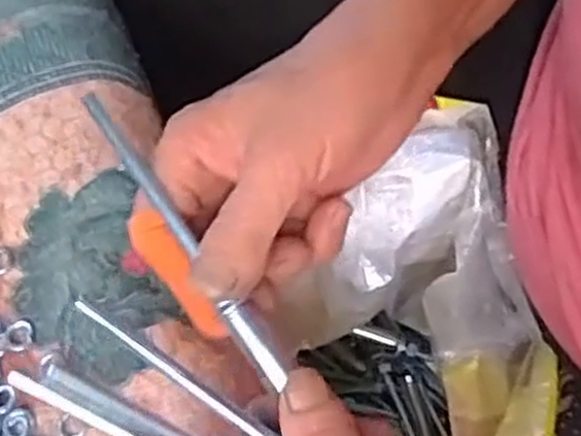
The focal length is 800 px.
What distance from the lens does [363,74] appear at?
10.96 inches

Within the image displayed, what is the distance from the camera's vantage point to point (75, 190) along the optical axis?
0.356m

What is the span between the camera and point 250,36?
535mm

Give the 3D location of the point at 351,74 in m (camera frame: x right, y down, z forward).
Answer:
(0.020, -0.048, 0.277)

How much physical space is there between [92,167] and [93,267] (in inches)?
2.00

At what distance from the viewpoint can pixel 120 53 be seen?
16.67 inches

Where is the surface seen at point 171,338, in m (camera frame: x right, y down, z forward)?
(-0.049, 0.049, 0.322)

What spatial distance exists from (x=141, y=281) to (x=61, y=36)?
150mm

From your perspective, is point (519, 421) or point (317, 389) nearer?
point (317, 389)

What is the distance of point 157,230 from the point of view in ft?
0.969

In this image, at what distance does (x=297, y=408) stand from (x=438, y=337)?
0.210m

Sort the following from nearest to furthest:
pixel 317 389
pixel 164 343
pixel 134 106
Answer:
1. pixel 317 389
2. pixel 164 343
3. pixel 134 106

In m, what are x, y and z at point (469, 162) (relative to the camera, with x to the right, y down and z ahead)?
(0.089, -0.028, 0.423)

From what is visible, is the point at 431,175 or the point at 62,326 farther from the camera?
the point at 431,175

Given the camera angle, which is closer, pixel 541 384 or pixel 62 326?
pixel 62 326

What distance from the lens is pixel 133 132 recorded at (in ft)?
1.264

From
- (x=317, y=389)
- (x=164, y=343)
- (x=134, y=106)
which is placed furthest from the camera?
(x=134, y=106)

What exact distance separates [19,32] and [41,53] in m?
0.021

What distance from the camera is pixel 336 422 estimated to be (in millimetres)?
257

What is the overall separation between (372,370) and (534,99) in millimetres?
235

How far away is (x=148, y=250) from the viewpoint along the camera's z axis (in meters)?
0.299

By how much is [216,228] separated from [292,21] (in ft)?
0.969

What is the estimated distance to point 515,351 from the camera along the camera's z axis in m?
0.468
